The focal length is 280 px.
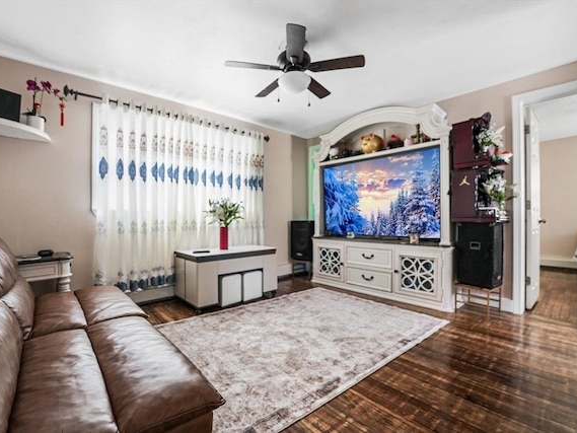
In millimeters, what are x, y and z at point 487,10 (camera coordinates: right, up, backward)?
(1477, 1535, -2130)

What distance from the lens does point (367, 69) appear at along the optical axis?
2982 millimetres

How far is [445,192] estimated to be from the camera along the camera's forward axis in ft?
11.1

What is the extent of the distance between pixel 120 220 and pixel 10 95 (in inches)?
55.8

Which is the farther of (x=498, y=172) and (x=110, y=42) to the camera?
(x=498, y=172)

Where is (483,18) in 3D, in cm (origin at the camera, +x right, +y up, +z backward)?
(151, 154, -222)

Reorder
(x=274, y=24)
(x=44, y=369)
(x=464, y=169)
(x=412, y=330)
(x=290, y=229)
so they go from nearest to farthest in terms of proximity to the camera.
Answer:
1. (x=44, y=369)
2. (x=274, y=24)
3. (x=412, y=330)
4. (x=464, y=169)
5. (x=290, y=229)

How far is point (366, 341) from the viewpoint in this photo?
2.44 meters

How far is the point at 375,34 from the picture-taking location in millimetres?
2385

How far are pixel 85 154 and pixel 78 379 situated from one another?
8.80 feet

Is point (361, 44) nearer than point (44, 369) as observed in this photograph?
No

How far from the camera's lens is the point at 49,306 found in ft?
6.16

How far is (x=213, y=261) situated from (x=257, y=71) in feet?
7.04

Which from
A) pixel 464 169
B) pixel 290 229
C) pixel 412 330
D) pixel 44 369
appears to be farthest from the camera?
pixel 290 229

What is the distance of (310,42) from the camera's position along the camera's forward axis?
247 centimetres

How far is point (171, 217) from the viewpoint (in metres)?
3.49

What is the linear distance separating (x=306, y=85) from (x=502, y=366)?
261 centimetres

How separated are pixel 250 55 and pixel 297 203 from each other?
117 inches

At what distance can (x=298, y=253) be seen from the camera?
4.92 m

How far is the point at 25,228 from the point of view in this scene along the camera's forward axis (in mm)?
2592

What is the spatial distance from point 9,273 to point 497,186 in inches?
172

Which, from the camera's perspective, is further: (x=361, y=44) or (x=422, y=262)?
(x=422, y=262)

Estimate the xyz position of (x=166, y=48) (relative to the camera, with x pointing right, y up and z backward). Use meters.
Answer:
(-1.12, 1.54, -2.50)
